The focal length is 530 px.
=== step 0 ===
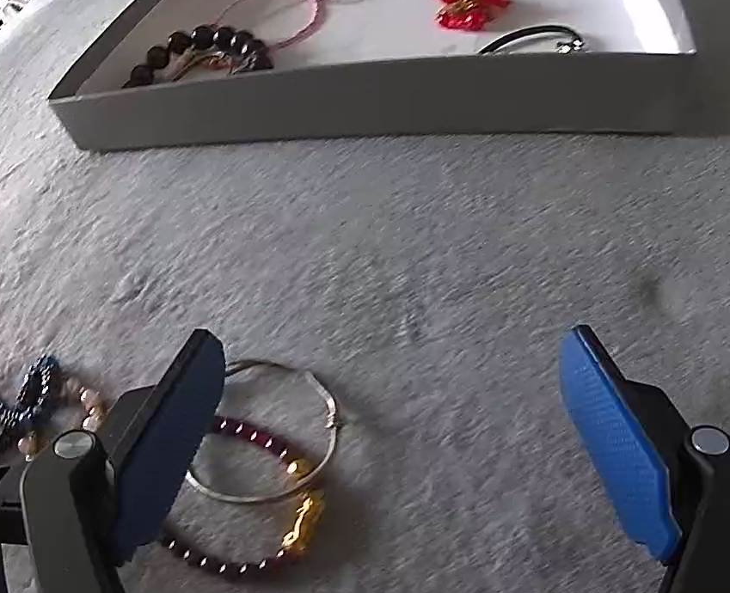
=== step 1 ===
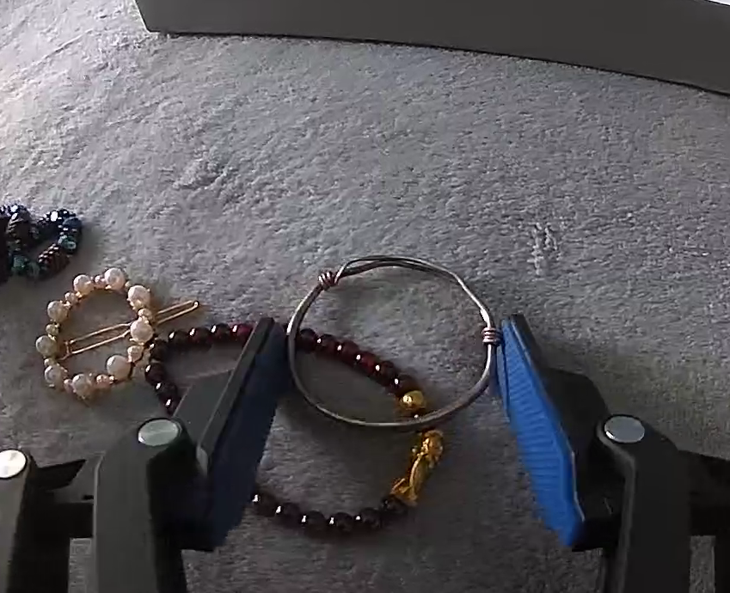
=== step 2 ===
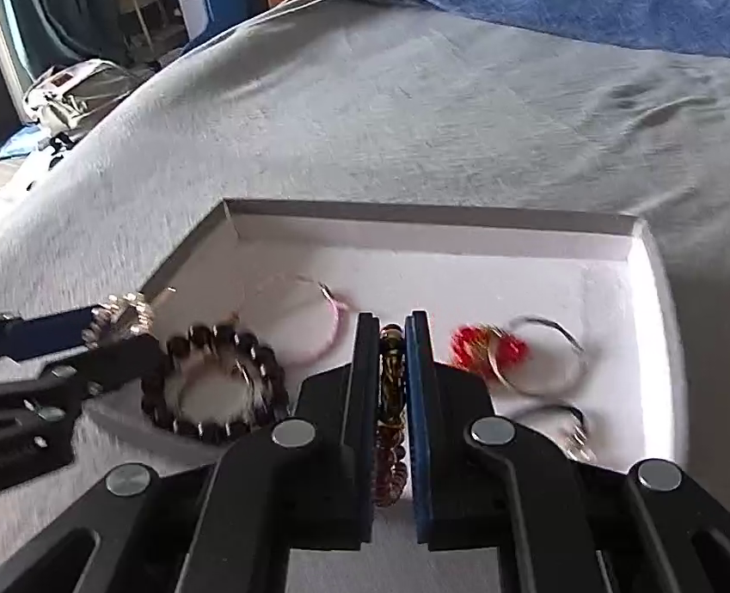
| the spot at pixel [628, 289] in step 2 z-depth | 29.2 cm |
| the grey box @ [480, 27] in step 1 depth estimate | 16.5 cm |
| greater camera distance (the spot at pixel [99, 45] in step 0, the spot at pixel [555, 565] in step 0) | the spot at pixel [99, 45] in step 0 |
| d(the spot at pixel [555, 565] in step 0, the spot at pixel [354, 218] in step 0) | 12.8 cm |
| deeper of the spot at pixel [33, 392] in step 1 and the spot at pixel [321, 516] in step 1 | the spot at pixel [33, 392] in step 1 |
